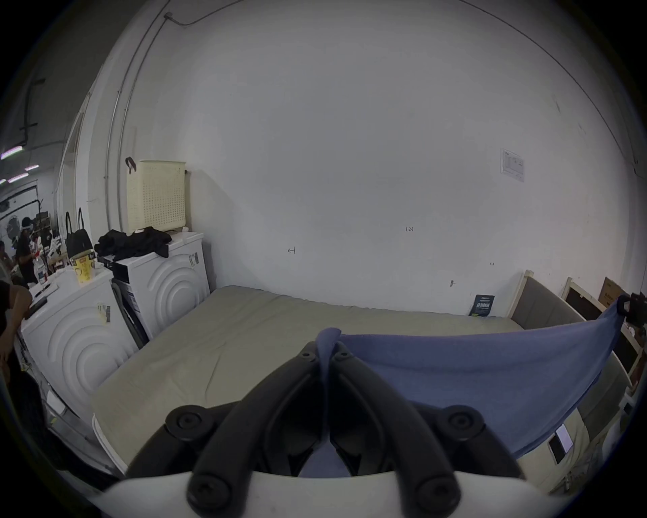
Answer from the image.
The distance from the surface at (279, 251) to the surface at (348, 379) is 110 centimetres.
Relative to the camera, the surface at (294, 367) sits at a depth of 8 centimetres.
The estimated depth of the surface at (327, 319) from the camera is 93 centimetres.
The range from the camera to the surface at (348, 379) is 7 centimetres.
